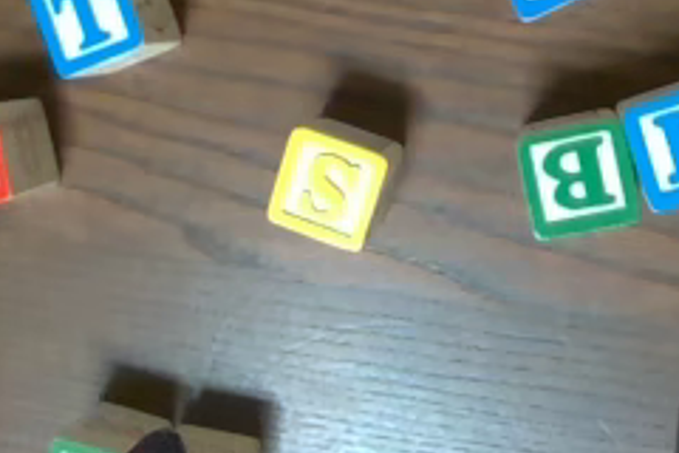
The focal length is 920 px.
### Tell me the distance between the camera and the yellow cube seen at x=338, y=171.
The depth at the yellow cube seen at x=338, y=171 is 26.7 cm.

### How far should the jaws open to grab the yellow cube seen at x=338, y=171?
In reality, the yellow cube seen at x=338, y=171 is 3.1 cm wide.

